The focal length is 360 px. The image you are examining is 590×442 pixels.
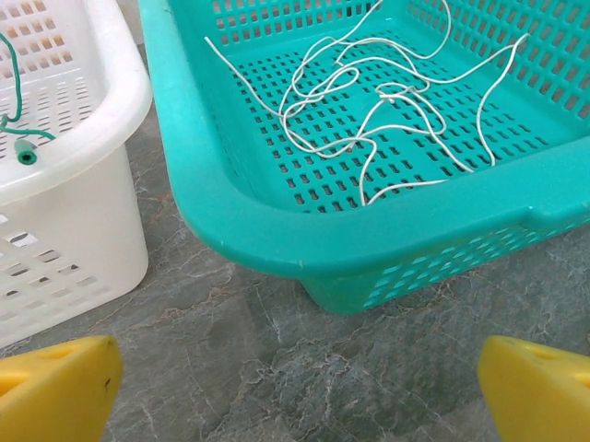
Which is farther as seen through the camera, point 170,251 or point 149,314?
point 170,251

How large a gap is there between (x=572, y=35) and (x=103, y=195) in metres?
0.28

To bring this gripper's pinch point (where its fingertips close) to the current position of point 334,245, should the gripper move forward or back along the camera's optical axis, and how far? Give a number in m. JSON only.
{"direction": "back", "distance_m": 0.029}

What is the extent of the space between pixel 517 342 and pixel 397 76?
258 millimetres

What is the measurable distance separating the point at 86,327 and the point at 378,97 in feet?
0.80

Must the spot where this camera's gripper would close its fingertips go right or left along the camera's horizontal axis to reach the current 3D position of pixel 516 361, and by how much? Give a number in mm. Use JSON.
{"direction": "right", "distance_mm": 48}

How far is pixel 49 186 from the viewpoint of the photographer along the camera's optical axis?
89 millimetres

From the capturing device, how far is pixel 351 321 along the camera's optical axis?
6.45 inches

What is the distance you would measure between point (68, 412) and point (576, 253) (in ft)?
0.70

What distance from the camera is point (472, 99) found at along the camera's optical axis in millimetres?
268

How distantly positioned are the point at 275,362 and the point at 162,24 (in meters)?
0.14

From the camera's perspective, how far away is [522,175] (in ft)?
0.23

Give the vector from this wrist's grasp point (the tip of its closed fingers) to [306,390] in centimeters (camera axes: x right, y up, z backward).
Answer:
(0.3, -3.5, -5.3)

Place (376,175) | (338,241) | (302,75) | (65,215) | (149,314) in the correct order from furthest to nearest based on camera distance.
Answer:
(302,75) > (376,175) > (149,314) > (65,215) > (338,241)

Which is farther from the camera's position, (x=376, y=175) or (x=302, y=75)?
(x=302, y=75)

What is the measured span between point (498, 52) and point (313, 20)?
0.17 meters

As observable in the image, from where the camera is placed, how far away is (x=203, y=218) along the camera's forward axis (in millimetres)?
70

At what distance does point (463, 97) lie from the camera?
269mm

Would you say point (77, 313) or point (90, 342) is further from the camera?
point (77, 313)

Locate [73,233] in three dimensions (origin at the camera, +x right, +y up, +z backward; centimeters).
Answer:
(-8.1, -0.6, -12.8)

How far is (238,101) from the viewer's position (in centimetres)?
28.9

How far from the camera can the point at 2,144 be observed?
0.27 meters

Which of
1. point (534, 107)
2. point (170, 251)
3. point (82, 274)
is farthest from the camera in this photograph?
point (534, 107)

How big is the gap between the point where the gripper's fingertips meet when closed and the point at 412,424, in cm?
7.3

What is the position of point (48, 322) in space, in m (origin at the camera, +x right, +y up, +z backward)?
(-0.120, -0.050, -0.170)

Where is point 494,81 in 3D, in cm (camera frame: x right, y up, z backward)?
(15.0, 10.5, -27.3)

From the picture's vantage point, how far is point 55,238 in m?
0.12
